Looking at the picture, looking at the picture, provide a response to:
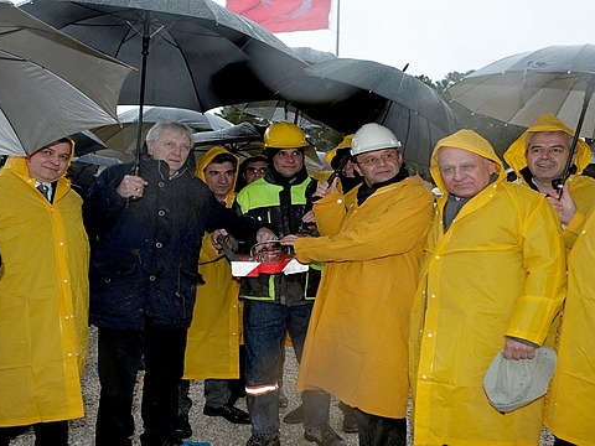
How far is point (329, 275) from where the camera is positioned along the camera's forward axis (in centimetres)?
383

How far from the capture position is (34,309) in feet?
10.7

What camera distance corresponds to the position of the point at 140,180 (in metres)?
3.46

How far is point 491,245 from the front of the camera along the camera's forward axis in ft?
9.54

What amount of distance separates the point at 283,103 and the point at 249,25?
2.51 metres

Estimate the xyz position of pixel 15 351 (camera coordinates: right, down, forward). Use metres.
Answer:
(-1.52, 0.69, 3.25)

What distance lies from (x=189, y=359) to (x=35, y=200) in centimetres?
206

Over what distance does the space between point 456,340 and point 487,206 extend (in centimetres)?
68

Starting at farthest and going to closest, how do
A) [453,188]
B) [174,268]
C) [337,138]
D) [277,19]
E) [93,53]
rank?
[337,138] > [277,19] > [174,268] > [453,188] > [93,53]

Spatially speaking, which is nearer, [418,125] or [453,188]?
[453,188]

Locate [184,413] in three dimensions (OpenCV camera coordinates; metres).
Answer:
(-0.90, 1.51, 4.76)

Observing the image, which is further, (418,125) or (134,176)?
(418,125)

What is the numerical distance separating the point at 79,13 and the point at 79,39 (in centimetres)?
23

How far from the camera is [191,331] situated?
4.88m

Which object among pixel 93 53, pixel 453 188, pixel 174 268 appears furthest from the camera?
pixel 174 268

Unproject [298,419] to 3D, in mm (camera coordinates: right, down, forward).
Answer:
(6, 1608, 4907)

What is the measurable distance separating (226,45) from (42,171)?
158cm

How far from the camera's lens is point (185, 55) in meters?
4.30

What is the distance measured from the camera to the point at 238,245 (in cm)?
444

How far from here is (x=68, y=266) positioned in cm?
339

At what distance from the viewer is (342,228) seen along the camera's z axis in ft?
12.6

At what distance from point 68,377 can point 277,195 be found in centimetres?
189

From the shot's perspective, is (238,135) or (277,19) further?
(277,19)
